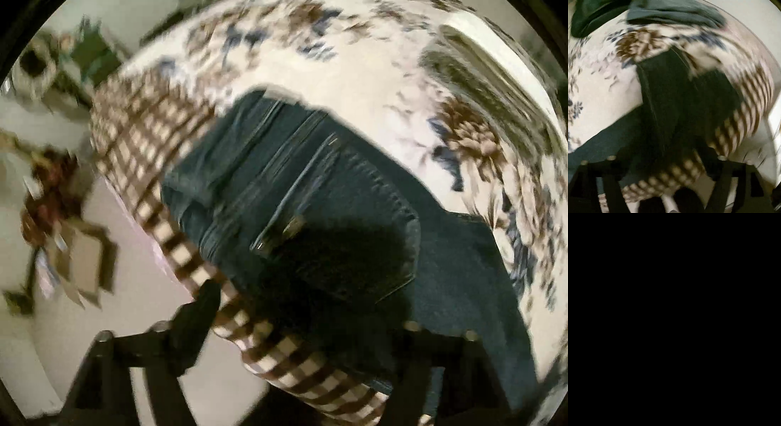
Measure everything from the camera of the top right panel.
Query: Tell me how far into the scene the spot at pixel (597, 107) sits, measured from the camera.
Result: about 6.0 inches
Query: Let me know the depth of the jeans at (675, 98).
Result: about 5.6 inches
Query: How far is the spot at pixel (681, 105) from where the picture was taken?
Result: about 5.5 inches
